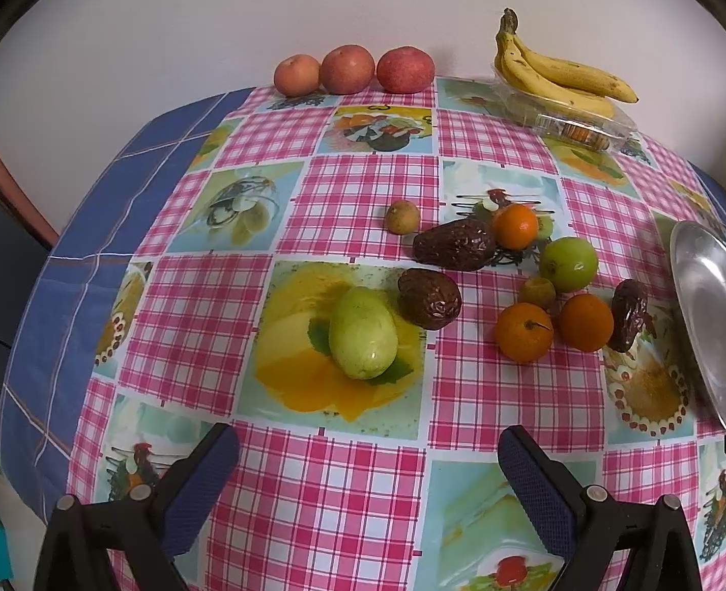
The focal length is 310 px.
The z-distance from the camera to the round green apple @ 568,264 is 6.8 in.
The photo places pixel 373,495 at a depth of 5.7 in.
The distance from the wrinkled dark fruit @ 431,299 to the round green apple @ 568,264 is 3.9 in.
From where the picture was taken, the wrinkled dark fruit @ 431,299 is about 6.8 in away.
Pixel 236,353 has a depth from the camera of 7.7 in.
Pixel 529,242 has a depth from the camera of 7.9 in.
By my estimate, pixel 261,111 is 14.5 in from the camera.
